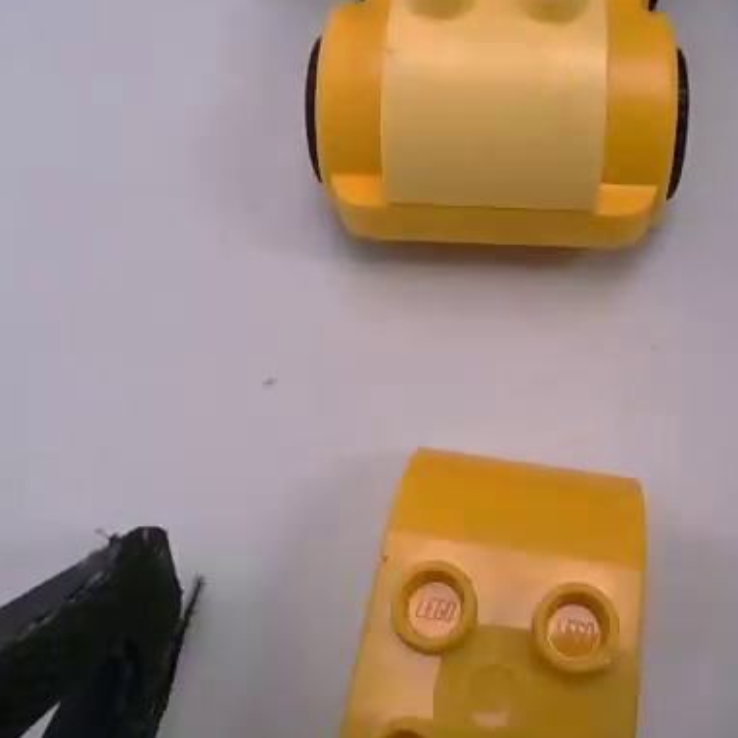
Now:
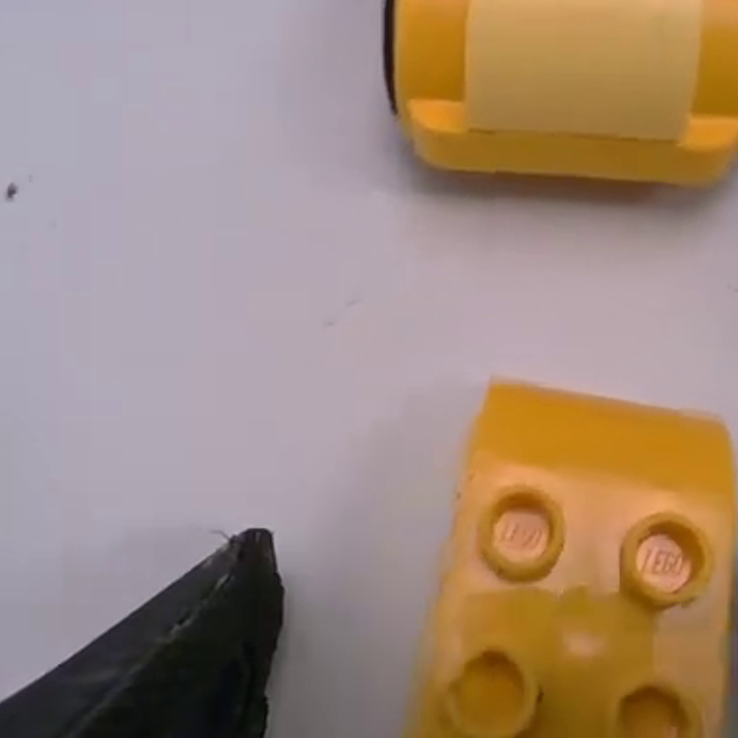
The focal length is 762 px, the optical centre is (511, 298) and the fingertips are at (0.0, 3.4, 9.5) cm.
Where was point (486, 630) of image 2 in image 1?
[398, 708]
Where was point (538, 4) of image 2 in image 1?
[447, 85]
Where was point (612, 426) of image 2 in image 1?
[524, 498]
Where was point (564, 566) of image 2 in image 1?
[476, 639]
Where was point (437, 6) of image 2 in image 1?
[356, 85]
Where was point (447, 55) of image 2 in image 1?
[367, 131]
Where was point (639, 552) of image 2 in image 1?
[551, 622]
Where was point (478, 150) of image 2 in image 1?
[401, 222]
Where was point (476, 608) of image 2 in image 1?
[389, 686]
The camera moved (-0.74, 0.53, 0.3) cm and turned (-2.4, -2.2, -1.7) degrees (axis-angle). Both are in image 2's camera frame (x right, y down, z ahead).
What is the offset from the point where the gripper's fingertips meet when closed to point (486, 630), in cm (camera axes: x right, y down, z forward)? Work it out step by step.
Same point in image 1: (398, 708)
Lens distortion: small
With the camera's turn undone = (398, 708) rotated by (2.4, 2.2, 1.7) degrees = (418, 663)
Parallax in x = 418 - 486 = -68 px
Pixels from centre = 418 - 511 = -93 px
Depth = (focal length * move right - pixels from centre * move ahead) / parallax = (762 * (-0.74) - (-93) * 0.3) / (-68) = (-563.88 - (-27.9)) / (-68) = -535.98 / (-68) = 7.9 cm
Right of the camera = (x - centre x) * depth / focal length = (486 - 511) * 7.9 / 762 = -0.3 cm
Down from the camera = (y - centre y) * depth / focal length = (630 - 298) * 7.9 / 762 = 3.4 cm
From the fingertips = (right, down, depth) - fingertips = (-0.3, 3.4, 7.9) - (0.0, 3.4, 9.5) = (-0.3, 0.0, -1.6) cm
If I closed now, would that point be between the fingertips? yes
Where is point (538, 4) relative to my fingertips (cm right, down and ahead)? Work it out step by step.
Same point in image 1: (447, 85)
Lens distortion: small
With the camera's turn undone = (447, 85) rotated by (2.4, 2.2, 1.7) degrees = (483, 49)
Parallax in x = 483 - 538 = -55 px
Pixels from centre = 483 - 511 = -28 px
Depth = (focal length * move right - pixels from centre * move ahead) / parallax = (762 * (-0.74) - (-28) * 0.3) / (-55) = (-563.88 - (-8.4)) / (-55) = -555.48 / (-55) = 10.1 cm
Right of the camera = (x - centre x) * depth / focal length = (538 - 511) * 10.1 / 762 = 0.4 cm
Down from the camera = (y - centre y) * depth / focal length = (4 - 298) * 10.1 / 762 = -3.9 cm
From the fingertips = (right, down, depth) - fingertips = (0.4, -3.9, 10.1) - (0.0, 3.4, 9.5) = (0.4, -7.3, 0.6) cm
If I closed now, would that point be between the fingertips? no
